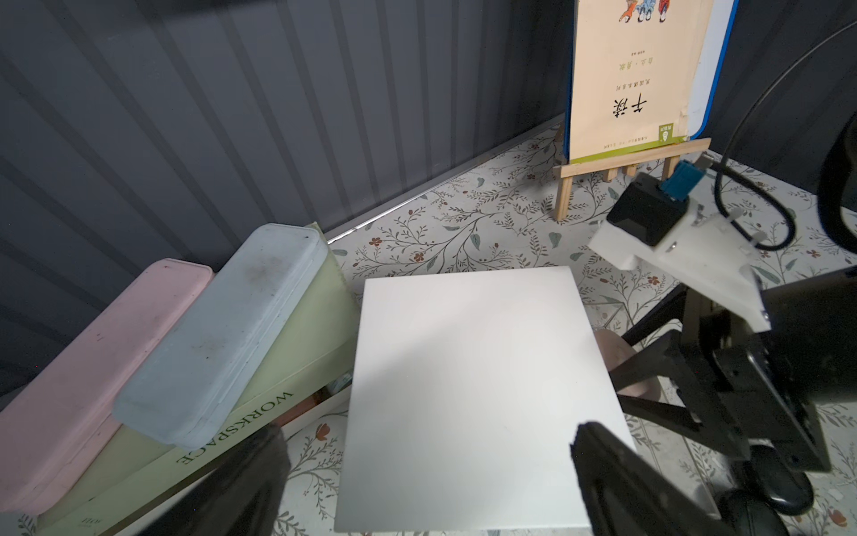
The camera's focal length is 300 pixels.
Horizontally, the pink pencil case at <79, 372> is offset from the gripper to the left.
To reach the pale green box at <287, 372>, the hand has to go left.
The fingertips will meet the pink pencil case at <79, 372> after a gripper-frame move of 28.9 cm left, 9.7 cm down and 12.4 cm forward.
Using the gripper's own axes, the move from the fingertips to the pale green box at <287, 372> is 12.2 cm left, 10.5 cm down and 13.1 cm forward.
